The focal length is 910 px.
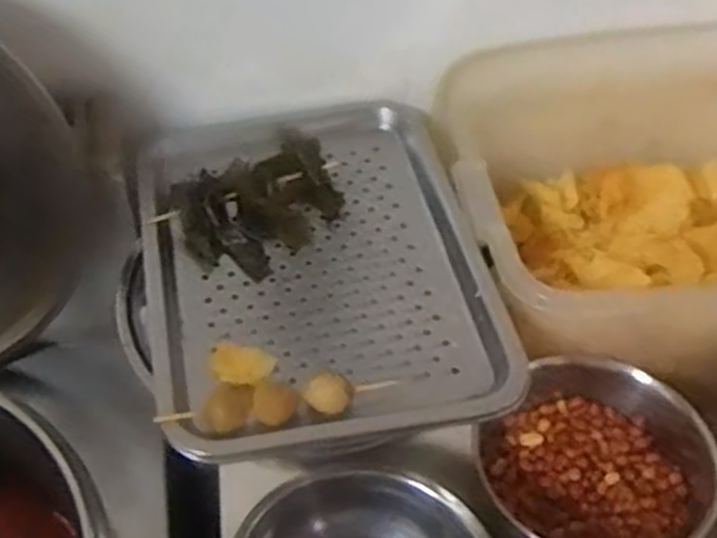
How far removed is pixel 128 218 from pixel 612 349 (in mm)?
414

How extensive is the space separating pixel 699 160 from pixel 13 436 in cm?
74.8

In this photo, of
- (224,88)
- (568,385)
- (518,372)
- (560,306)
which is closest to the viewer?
(518,372)

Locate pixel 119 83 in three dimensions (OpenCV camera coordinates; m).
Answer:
(-0.220, -0.170, 0.808)

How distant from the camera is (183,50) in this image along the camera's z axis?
85.4 cm

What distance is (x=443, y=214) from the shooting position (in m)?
0.769

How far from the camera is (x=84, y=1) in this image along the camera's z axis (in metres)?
0.778

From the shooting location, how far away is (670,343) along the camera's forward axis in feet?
2.521

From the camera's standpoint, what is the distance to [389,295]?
71.7cm

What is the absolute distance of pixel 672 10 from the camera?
83.7cm

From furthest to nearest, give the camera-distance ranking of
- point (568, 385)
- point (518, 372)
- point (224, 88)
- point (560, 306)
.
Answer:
point (224, 88)
point (568, 385)
point (560, 306)
point (518, 372)

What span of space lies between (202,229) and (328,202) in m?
0.111

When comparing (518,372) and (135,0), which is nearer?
(518,372)

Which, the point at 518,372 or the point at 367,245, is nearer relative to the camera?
the point at 518,372

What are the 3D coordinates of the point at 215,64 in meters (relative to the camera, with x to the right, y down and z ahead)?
(-0.141, -0.199, 0.872)

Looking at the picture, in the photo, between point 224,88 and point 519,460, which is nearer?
point 519,460

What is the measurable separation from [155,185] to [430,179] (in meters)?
0.241

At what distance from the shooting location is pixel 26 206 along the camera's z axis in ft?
2.423

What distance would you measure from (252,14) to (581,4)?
295 millimetres

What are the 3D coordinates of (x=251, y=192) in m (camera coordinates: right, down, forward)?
(-0.093, -0.066, 0.773)

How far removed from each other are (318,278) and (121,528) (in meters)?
0.333

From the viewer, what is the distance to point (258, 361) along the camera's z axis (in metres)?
0.670

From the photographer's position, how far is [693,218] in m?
0.909
